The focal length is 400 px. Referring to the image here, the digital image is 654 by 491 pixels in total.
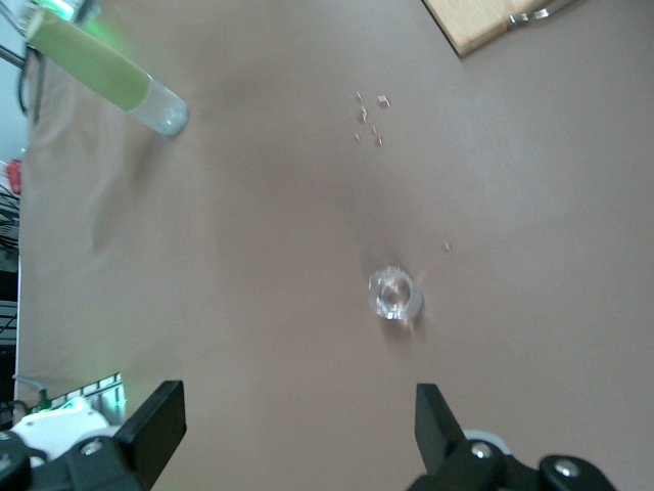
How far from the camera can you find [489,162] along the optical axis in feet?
1.47

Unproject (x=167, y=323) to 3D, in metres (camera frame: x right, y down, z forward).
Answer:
(-0.246, 0.116, 0.598)

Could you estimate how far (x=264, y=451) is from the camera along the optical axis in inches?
18.90

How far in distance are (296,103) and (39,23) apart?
336mm

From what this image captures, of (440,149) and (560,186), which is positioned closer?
(560,186)

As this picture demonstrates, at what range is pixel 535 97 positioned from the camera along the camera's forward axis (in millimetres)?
443

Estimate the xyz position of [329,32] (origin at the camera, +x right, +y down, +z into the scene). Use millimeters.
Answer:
(0, -328, 600)

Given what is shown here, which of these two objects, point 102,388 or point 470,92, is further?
point 102,388

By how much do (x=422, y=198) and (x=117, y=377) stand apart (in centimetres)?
53.6

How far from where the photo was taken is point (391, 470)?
41.3 cm

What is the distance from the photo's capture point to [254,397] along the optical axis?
50.4 centimetres

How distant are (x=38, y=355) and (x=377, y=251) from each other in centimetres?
66.1

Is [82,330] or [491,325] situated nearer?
[491,325]

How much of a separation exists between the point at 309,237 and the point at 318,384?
7.28 inches

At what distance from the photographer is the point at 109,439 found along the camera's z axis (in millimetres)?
108

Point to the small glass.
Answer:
(394,293)

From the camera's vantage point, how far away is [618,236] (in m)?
0.38

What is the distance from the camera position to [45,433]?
53.8cm
